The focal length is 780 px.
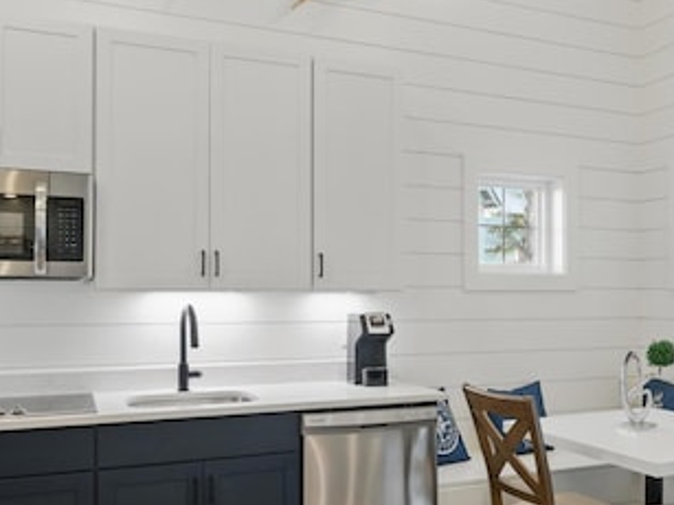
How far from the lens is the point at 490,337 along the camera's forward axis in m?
4.34

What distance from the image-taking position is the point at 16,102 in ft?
10.4

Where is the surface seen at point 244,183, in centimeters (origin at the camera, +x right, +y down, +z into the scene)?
(-40, -30, 349)

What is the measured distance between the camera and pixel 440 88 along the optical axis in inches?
169

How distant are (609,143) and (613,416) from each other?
1.88 meters

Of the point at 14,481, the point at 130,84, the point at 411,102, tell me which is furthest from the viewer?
the point at 411,102

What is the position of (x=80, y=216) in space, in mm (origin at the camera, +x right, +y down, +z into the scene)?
(-1030, -143, 3213)

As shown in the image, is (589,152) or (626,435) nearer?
(626,435)

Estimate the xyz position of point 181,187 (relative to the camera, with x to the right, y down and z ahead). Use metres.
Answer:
(-0.66, -0.27, 3.38)

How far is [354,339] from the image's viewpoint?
391 centimetres

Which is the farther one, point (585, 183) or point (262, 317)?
point (585, 183)

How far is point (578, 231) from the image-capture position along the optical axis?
4.60 meters

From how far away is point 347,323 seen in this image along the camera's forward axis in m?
3.99

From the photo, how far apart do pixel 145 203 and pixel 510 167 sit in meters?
2.14

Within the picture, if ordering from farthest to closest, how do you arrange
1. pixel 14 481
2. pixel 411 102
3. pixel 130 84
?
pixel 411 102, pixel 130 84, pixel 14 481

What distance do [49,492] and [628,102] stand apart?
391 cm

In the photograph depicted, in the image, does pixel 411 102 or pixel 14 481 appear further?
pixel 411 102

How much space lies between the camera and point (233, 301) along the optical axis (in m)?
3.81

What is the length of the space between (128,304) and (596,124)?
2939 mm

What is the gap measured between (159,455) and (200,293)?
3.08 feet

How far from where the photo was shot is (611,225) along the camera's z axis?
472cm

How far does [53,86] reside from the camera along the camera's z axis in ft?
10.6

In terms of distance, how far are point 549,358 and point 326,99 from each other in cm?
204
